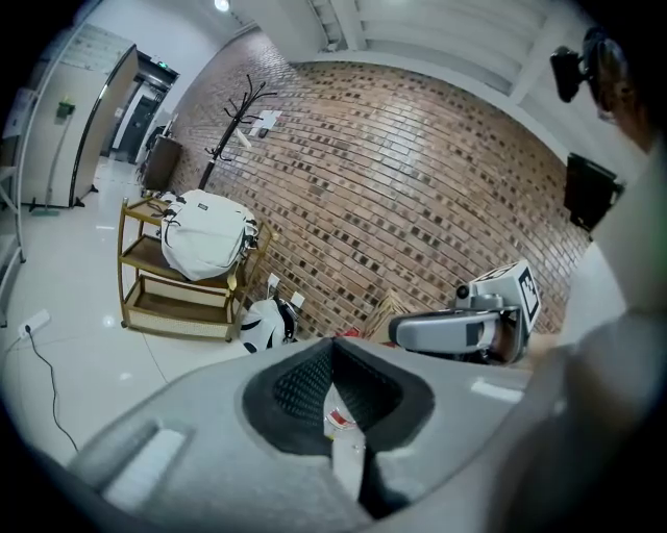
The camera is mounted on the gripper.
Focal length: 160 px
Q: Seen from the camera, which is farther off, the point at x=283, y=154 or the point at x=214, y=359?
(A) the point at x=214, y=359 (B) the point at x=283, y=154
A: B
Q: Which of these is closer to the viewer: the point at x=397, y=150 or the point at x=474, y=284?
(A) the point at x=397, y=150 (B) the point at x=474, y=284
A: B
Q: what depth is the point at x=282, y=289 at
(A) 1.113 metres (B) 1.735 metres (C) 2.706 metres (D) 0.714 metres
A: A
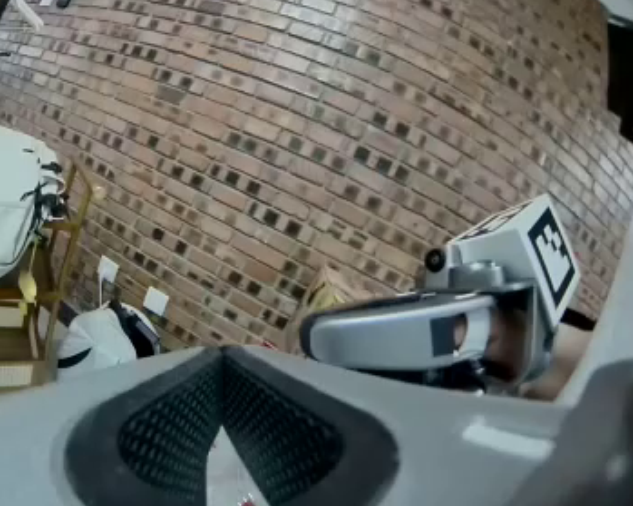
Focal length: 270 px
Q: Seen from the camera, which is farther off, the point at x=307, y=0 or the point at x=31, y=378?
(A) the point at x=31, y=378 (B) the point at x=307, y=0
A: B
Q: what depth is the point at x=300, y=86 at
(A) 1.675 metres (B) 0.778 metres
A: B
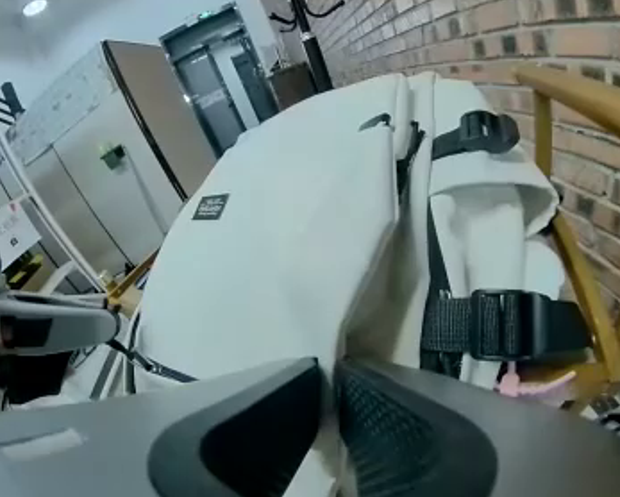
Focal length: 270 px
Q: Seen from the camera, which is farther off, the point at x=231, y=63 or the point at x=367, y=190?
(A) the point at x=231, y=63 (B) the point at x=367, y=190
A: A
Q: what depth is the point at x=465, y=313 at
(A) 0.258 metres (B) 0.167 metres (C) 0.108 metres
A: C
